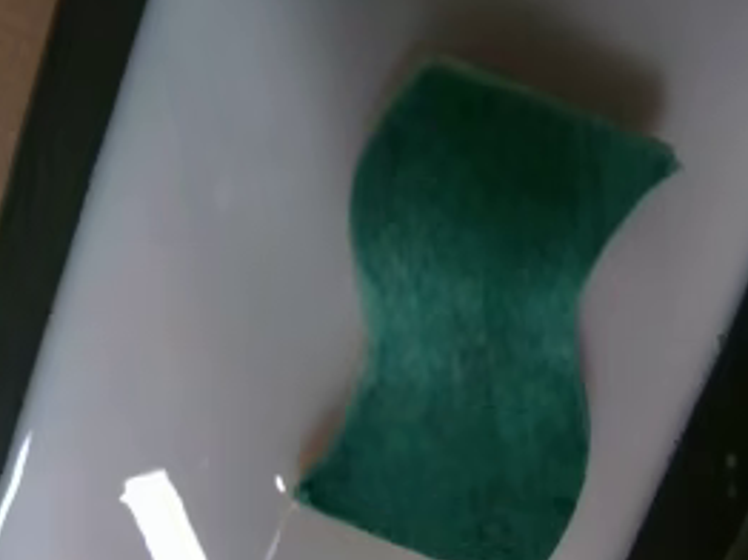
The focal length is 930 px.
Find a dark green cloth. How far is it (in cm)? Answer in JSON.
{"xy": [501, 184], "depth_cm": 21.2}
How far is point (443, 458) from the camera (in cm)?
22.6
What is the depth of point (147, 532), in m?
0.26
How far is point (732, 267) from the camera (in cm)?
24.2
